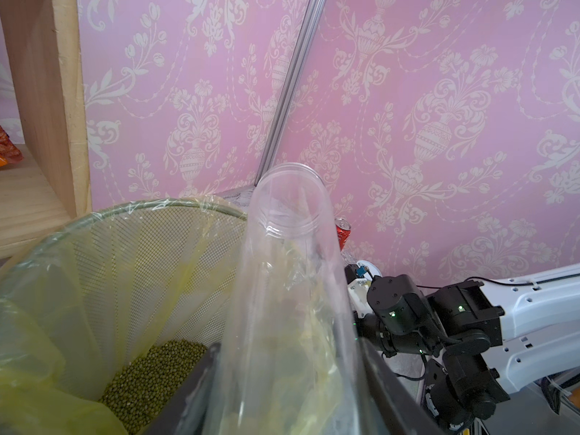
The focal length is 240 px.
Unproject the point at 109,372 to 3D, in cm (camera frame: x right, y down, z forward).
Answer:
(-22.8, 18.3, 31.1)

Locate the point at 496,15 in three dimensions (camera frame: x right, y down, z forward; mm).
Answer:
(454, -416, 528)

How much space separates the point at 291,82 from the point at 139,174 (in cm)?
54.3

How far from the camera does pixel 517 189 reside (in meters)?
0.580

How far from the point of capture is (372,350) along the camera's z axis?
0.282ft

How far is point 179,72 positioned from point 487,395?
2.676ft

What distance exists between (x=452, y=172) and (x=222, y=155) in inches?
26.24

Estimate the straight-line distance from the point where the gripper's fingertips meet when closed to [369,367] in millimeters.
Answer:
30

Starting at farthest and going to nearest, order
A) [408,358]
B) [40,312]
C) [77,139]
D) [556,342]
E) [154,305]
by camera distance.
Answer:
1. [408,358]
2. [556,342]
3. [154,305]
4. [77,139]
5. [40,312]

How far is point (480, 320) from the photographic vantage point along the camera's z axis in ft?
1.066

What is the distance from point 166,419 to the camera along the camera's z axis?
0.061 m

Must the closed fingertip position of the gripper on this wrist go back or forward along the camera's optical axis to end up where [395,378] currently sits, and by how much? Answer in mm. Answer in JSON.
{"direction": "back", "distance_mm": 23}

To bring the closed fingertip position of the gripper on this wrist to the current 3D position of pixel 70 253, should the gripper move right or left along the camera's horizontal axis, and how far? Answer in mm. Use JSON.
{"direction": "left", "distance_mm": 175}

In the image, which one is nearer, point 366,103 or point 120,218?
point 120,218

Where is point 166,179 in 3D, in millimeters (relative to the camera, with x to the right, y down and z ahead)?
(-335, -96, 664)

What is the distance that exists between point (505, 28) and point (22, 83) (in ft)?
2.790

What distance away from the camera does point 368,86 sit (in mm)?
709

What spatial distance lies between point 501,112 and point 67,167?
0.802m

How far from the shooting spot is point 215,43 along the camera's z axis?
567mm

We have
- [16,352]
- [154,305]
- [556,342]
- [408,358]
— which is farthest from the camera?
[408,358]

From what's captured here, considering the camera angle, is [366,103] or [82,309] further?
[366,103]

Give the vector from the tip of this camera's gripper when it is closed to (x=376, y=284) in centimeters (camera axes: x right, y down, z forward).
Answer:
(13.5, 4.9, 28.9)

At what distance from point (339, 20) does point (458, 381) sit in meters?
0.868

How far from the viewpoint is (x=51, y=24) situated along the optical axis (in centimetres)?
17.9

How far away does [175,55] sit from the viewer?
0.515m

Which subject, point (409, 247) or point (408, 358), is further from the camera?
point (409, 247)

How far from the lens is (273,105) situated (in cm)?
83.9
